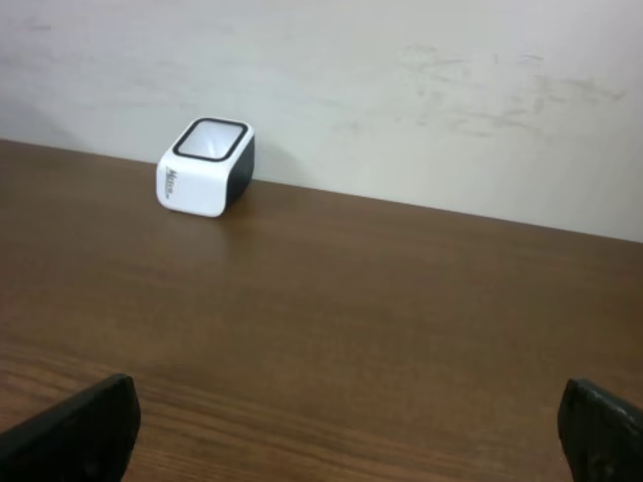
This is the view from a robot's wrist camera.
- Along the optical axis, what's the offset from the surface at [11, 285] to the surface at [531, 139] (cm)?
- Estimated 14.7 centimeters.
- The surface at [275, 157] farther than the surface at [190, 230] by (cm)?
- By about 13.0 centimeters.
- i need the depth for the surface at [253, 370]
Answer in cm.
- 32.9 centimeters or so.
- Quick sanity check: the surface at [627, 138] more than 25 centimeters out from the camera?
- yes
